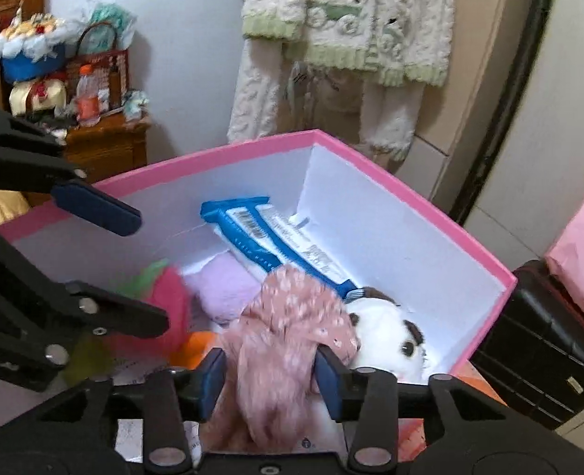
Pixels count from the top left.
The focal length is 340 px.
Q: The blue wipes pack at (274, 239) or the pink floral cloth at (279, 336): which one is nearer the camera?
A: the pink floral cloth
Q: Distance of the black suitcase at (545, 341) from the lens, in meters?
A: 0.547 m
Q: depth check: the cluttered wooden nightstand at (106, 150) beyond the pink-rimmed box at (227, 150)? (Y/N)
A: Y
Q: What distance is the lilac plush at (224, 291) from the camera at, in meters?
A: 0.237 m
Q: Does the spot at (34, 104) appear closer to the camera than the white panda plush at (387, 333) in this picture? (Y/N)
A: N
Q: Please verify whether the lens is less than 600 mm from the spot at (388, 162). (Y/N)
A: N
